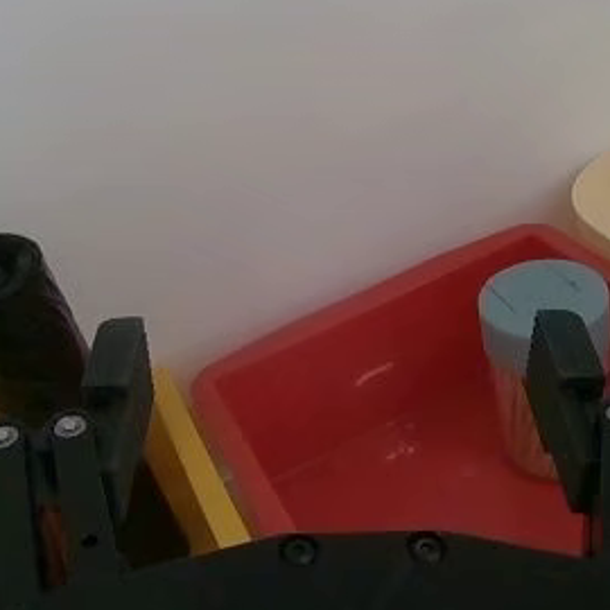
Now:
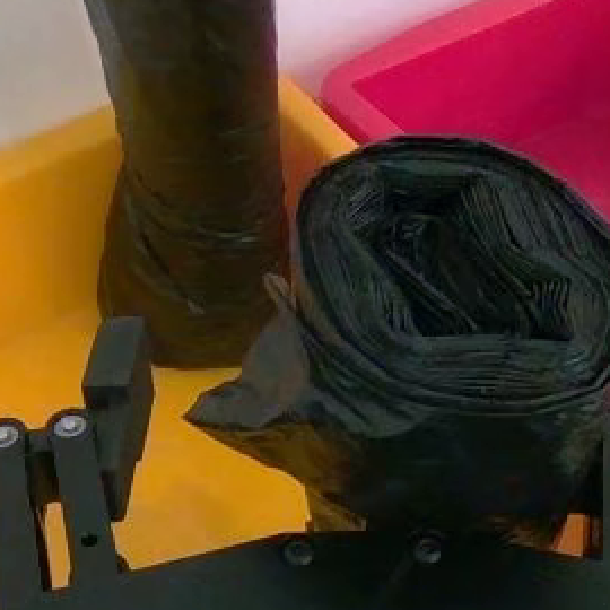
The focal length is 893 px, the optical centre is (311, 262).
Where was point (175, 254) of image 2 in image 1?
hidden
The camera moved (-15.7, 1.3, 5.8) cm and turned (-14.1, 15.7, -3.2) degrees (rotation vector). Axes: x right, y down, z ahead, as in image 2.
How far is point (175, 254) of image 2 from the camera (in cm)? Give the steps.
Match in image 1: hidden, so can't triangulate
Depth ≈ 25.2 cm
